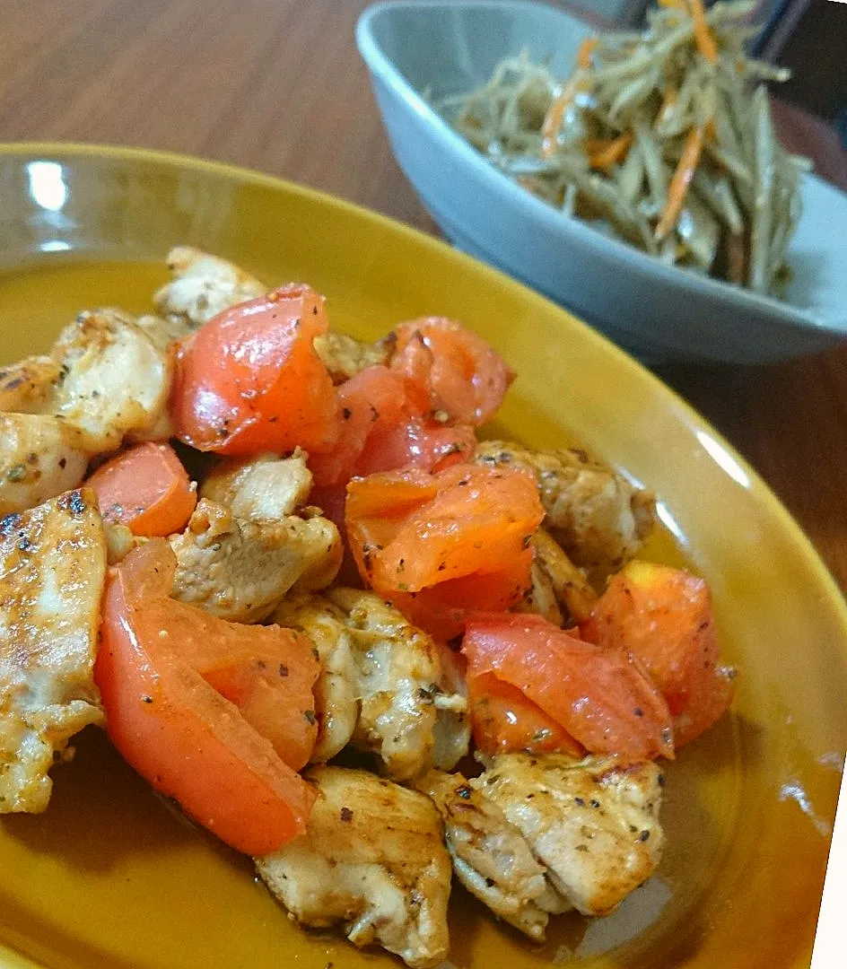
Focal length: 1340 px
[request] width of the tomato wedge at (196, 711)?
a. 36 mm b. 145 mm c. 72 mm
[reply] a. 36 mm
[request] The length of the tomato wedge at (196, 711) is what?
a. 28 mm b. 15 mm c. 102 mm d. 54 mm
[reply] d. 54 mm
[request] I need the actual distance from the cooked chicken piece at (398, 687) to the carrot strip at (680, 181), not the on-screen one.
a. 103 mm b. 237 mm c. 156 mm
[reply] b. 237 mm
